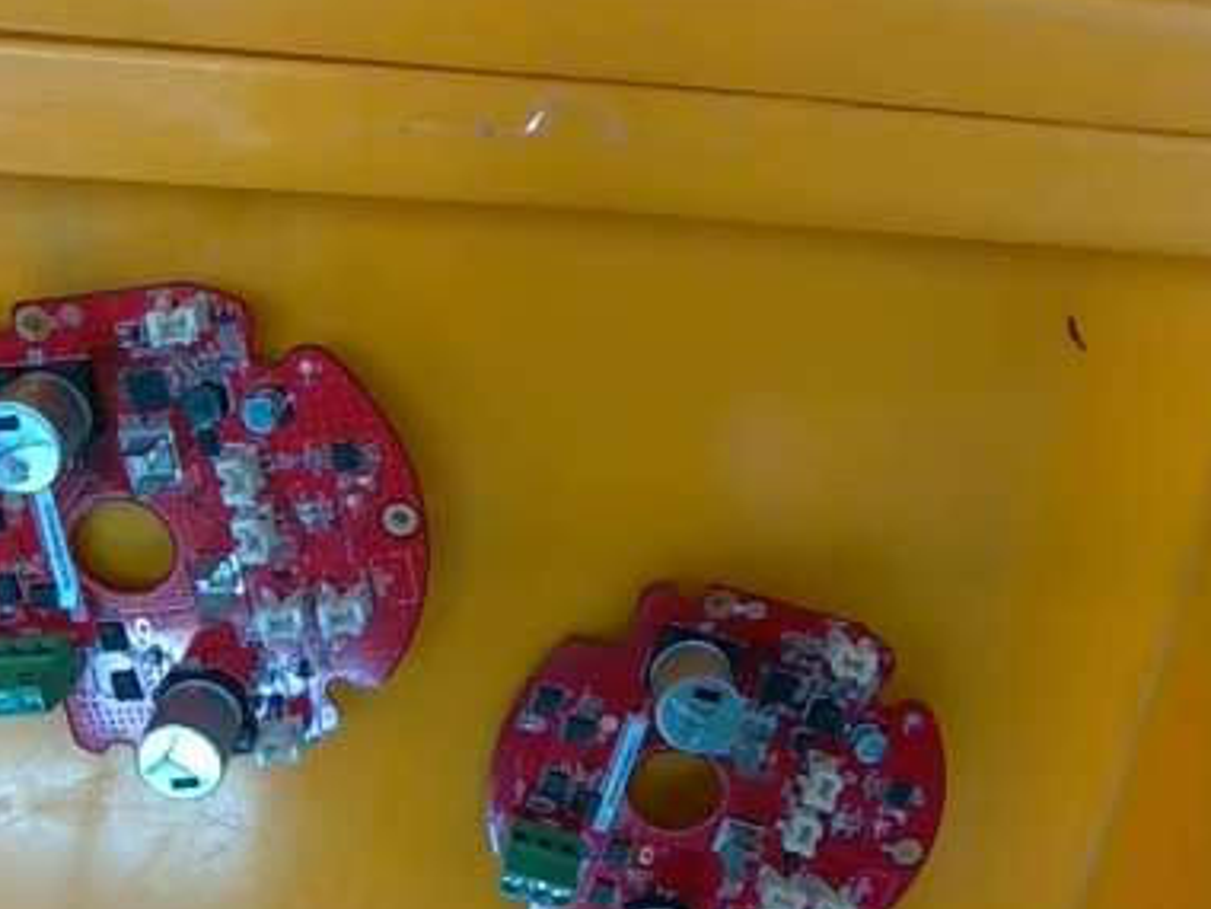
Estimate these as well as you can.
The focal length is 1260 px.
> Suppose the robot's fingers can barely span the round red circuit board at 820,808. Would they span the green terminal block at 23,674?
yes
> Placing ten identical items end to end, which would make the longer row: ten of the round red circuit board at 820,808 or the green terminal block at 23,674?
the round red circuit board
